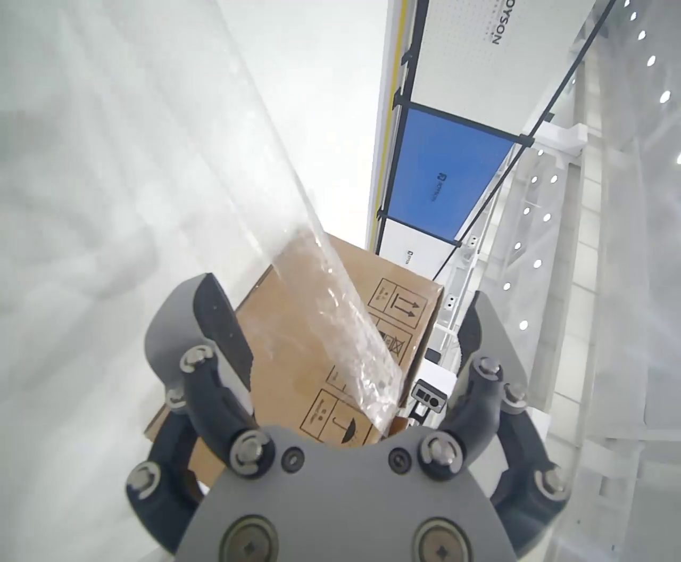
Question: Is the camera more than 10 feet away from the spot at pixel <460, 261>?
Options: No | Yes
Answer: Yes

Question: Tell me how far it is between the spot at pixel <459, 280> and the spot at pixel <400, 170>.
Options: 26.4 feet | 13.0 feet
Answer: 13.0 feet

Question: Is the camera more than 30 feet away from the spot at pixel <459, 280>?
Options: Yes | No
Answer: No

Question: How far is the spot at pixel <320, 371> from me, looking through this camera?
Options: 1.0 feet | 0.7 feet
Answer: 0.7 feet

Question: Work out how far the spot at pixel <362, 261> is from the spot at pixel <417, 131>.
Options: 12.0 feet | 8.2 feet | 17.4 feet | 5.7 feet
Answer: 8.2 feet

